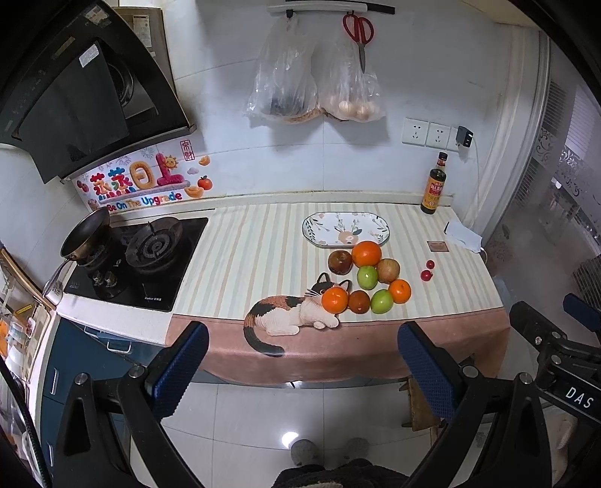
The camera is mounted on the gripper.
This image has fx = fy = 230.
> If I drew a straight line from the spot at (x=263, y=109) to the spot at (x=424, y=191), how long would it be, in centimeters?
It comes to 66 centimeters.
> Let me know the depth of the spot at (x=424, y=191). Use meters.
Roughly 0.78 meters from the viewpoint.
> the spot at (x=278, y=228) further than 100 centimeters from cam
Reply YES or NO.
NO
